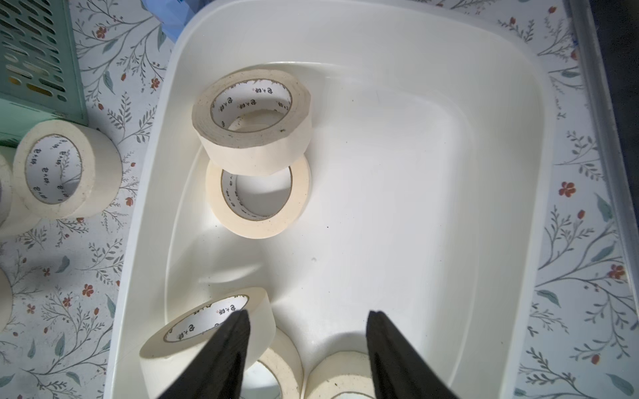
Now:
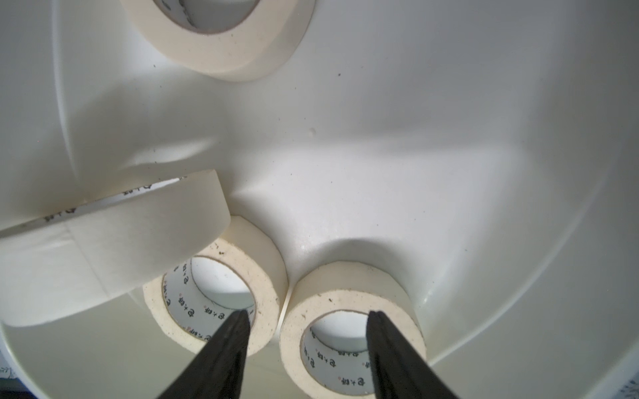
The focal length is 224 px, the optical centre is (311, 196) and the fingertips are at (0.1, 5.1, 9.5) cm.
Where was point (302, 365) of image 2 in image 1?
out of view
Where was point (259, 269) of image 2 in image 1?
[284, 363]
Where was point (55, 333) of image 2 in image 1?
out of view
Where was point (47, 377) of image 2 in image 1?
out of view
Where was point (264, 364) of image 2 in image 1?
out of view
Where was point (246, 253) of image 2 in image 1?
[274, 351]
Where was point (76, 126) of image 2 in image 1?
[172, 271]
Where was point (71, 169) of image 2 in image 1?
[164, 298]
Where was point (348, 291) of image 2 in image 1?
[348, 376]
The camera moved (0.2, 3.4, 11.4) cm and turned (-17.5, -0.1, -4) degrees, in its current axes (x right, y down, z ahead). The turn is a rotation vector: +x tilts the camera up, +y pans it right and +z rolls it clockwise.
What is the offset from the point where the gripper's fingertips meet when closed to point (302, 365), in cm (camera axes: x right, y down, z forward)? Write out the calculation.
In image 1: out of view, so can't triangulate
Estimated depth ≈ 19.6 cm
Right of the camera ≈ -0.8 cm
Down from the camera ≈ 13.8 cm
Offset = (right, down, depth) − fingertips = (-0.8, 13.8, 19.6) − (0.1, 5.1, 9.5) = (-0.9, 8.7, 10.1) cm
If I closed now, would that point be between the fingertips? no
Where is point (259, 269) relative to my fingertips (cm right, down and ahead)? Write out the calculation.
In image 1: (284, 363)
Lens distortion: small
Corrected for the turn = (284, 363) rotated by (17.5, 0.1, 4) degrees = (281, 272)
Disparity in x = 281 − 259 = 22 px
Pixels from centre = 281 − 311 = -30 px
Depth = (focal length × move right − pixels from centre × move ahead) / disparity = (224 × 0.2 − (-30) × 11.4) / 22 = (44.8 − (-342)) / 22 = 386.8 / 22 = 17.6 cm
Right of the camera ≈ -4.1 cm
Down from the camera ≈ 5.3 cm
Offset = (right, down, depth) − fingertips = (-4.1, 5.3, 17.6) − (0.1, 5.1, 9.5) = (-4.2, 0.2, 8.1) cm
If I closed now, would that point be between the fingertips? no
